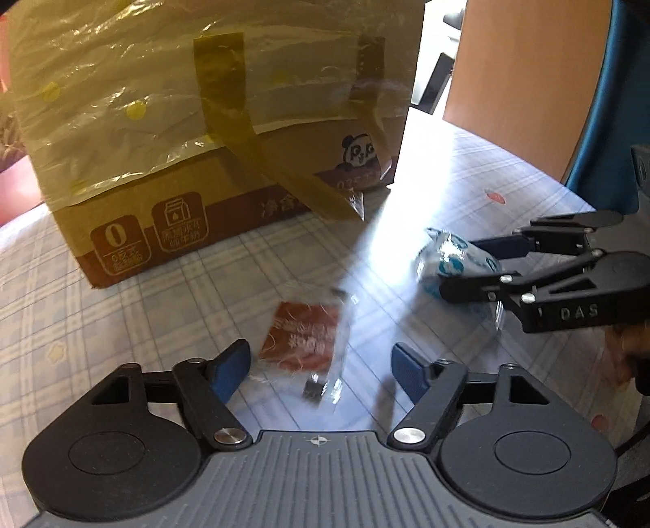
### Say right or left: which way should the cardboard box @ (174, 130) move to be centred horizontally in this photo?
right

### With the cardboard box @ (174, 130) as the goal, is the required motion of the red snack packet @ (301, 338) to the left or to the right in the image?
left

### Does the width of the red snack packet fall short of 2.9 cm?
no

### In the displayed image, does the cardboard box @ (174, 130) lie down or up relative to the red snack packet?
up

